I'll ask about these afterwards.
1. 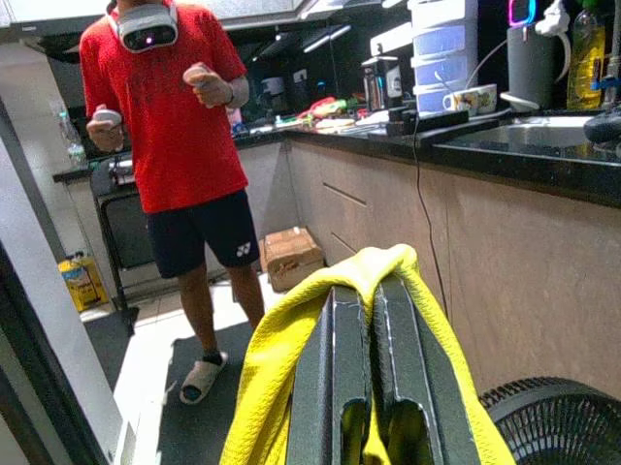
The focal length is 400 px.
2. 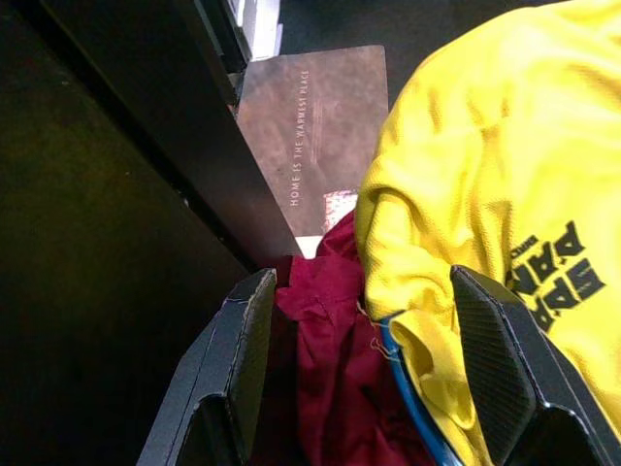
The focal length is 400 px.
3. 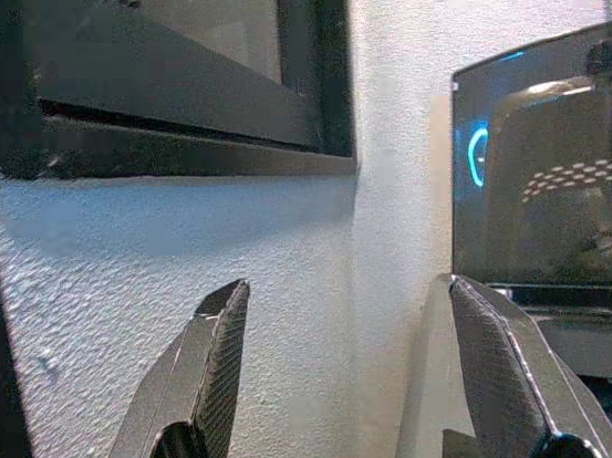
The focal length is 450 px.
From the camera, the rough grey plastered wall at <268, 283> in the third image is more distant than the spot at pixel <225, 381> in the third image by thirty-five centimetres.
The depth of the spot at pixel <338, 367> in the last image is sixty-three centimetres.
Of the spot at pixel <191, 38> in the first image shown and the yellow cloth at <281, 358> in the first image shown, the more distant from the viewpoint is the spot at pixel <191, 38> in the first image shown.
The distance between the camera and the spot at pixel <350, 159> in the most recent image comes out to sixty-five centimetres.
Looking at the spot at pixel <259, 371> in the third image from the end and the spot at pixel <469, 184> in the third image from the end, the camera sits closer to the spot at pixel <259, 371> in the third image from the end.
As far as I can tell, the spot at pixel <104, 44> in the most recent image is twenty-three centimetres from the camera.
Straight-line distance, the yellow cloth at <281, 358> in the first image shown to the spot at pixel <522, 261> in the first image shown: seventy centimetres.
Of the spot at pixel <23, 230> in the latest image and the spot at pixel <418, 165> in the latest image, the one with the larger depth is the spot at pixel <418, 165> in the latest image.
